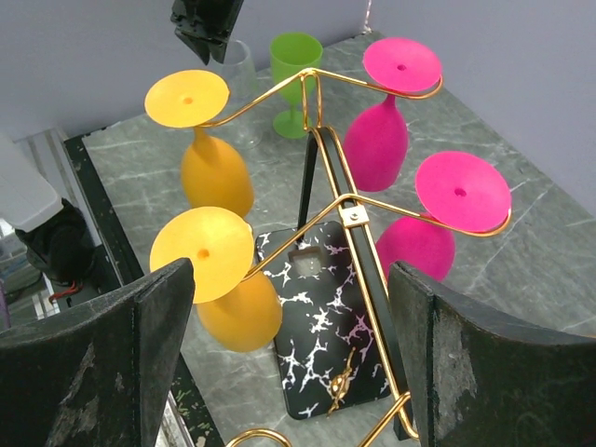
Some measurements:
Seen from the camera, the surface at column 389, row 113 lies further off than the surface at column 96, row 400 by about 0.32 meters.
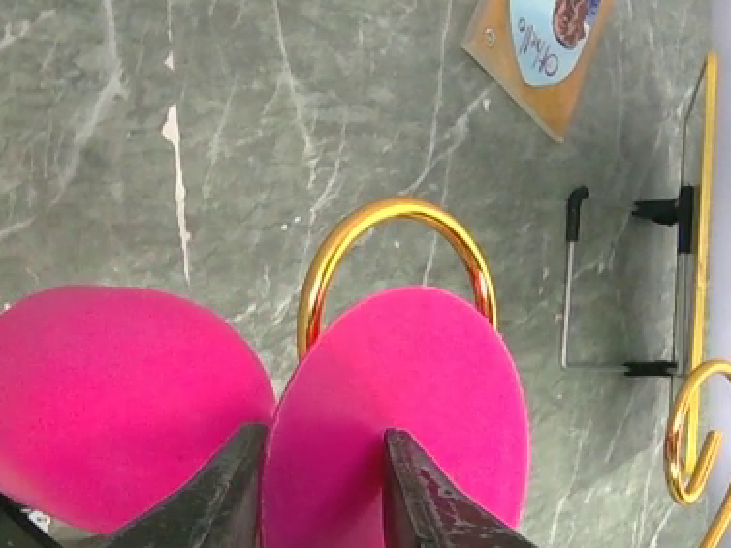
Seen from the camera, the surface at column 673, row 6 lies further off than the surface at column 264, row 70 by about 0.29 meters.
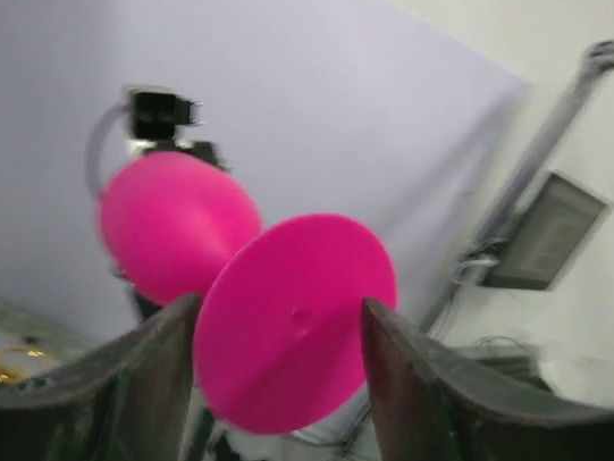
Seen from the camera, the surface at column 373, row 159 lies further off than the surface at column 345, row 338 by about 0.71 meters.
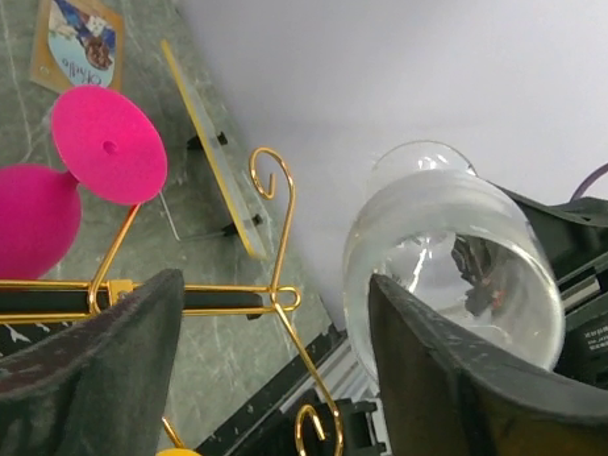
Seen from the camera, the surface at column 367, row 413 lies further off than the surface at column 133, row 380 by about 0.50 meters.
